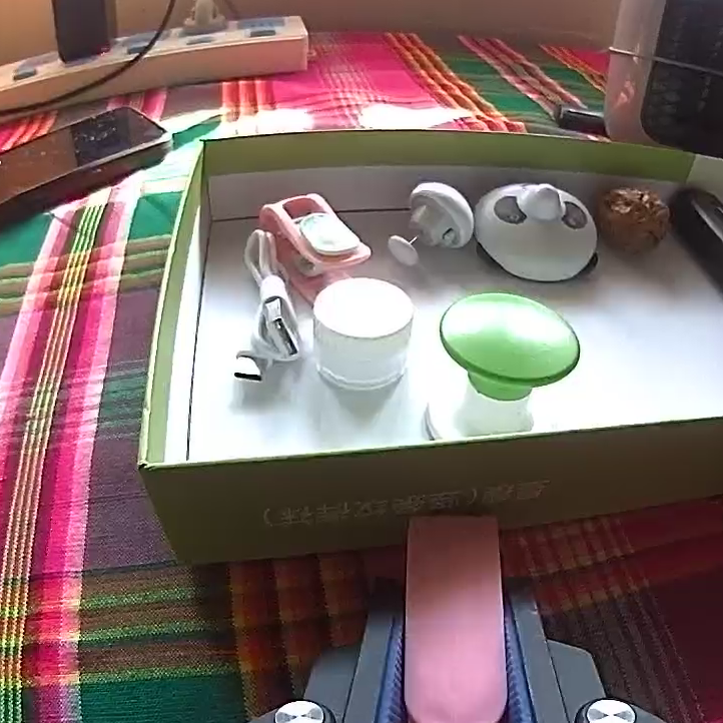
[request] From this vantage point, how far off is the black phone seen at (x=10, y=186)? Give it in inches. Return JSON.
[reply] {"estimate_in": 8.1}
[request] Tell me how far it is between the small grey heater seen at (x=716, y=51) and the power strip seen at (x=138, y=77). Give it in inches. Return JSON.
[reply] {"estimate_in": 13.3}
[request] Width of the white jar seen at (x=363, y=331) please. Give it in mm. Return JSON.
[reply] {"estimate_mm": 25}
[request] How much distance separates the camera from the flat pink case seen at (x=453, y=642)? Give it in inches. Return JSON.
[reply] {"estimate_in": 4.0}
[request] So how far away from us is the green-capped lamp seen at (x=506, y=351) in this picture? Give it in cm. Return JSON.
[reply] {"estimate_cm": 13.5}
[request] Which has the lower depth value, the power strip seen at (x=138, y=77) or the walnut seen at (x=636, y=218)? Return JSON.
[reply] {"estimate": "walnut"}
